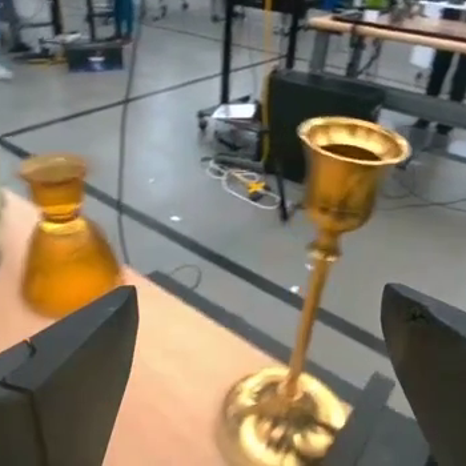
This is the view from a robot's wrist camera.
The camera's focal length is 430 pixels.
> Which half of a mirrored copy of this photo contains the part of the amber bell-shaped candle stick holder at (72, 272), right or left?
right
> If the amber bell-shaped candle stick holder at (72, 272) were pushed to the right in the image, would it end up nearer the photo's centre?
yes
